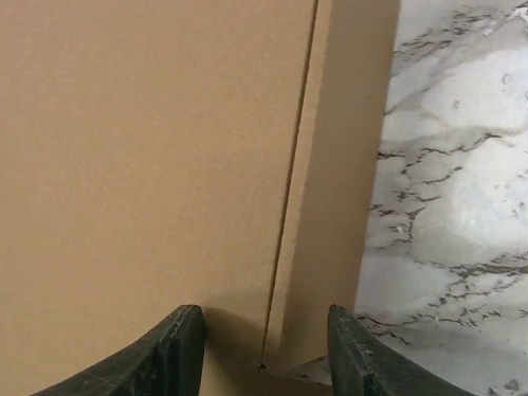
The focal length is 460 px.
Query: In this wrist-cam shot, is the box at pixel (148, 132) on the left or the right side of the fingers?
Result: Left
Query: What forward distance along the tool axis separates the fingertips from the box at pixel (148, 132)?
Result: About 5.9cm
